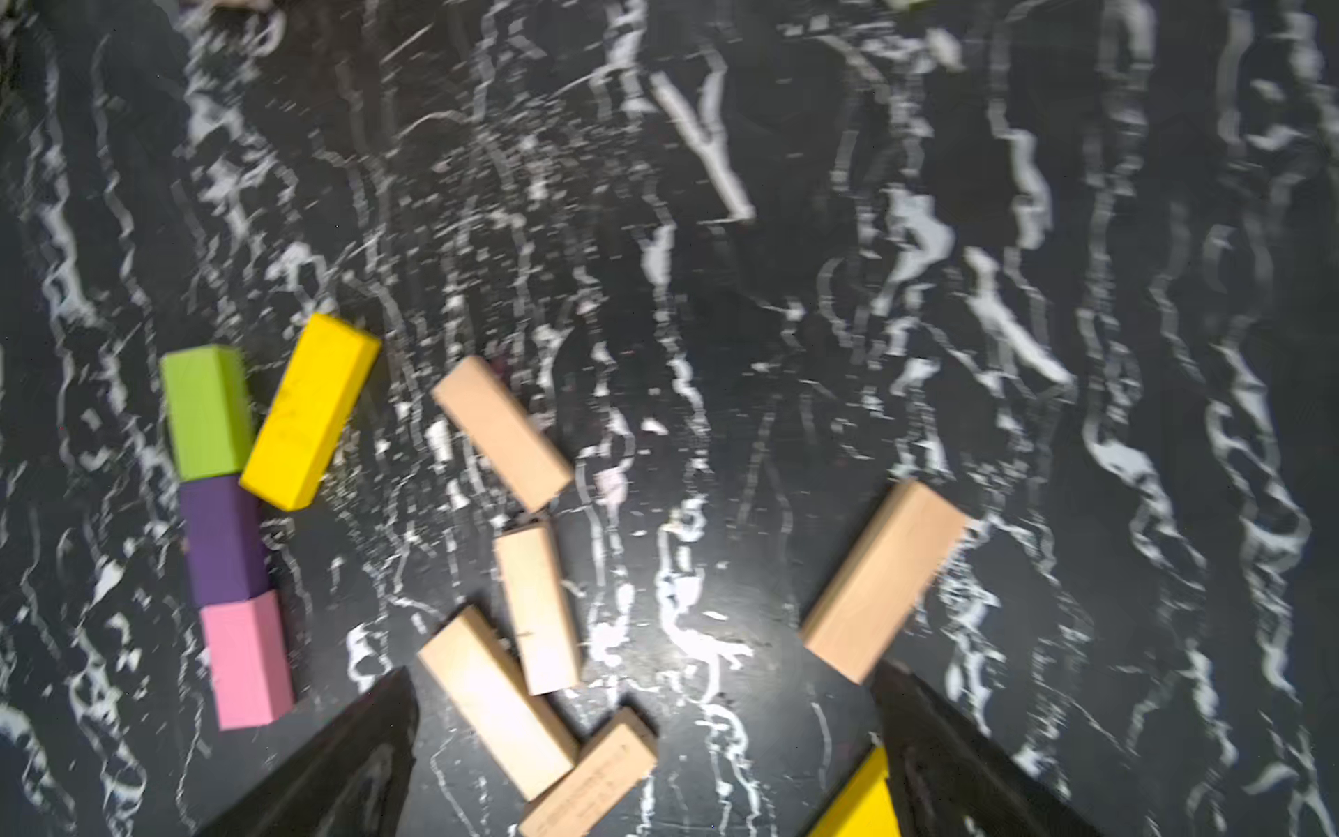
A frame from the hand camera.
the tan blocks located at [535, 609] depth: 23 cm
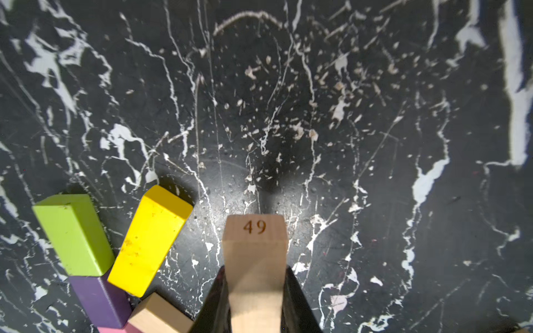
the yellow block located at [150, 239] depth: 13 cm
